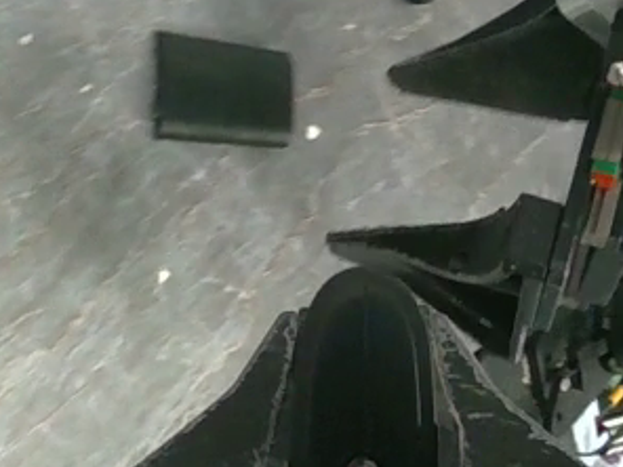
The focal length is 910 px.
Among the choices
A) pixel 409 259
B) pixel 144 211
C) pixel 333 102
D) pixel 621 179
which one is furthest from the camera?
pixel 333 102

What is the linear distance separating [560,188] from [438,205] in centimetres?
13.1

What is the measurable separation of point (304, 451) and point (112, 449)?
247 millimetres

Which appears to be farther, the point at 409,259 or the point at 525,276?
the point at 409,259

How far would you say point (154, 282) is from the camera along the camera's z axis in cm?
33.8

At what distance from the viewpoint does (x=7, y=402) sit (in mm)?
298

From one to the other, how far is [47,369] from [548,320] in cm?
16.4

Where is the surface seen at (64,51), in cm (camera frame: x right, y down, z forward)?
(-8.2, -6.1, 30.8)

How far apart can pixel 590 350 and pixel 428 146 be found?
0.644ft

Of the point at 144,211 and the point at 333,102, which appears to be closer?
the point at 144,211

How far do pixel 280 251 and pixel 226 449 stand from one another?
294 millimetres

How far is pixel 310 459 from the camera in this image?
9.5 cm

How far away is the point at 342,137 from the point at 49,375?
168 millimetres

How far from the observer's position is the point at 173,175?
0.342 meters

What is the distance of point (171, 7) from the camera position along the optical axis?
33.8 centimetres

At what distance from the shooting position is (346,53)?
0.410 metres

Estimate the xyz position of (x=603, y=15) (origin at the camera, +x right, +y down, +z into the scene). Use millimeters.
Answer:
(66, -49, 200)

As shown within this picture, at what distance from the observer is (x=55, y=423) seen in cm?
31.0

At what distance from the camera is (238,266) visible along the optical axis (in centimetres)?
36.7

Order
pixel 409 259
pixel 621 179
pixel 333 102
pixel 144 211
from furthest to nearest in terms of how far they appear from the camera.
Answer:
pixel 333 102, pixel 144 211, pixel 409 259, pixel 621 179

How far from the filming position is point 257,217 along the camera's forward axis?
374 millimetres

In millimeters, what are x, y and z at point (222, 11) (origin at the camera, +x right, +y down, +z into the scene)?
(-34, -87, 357)
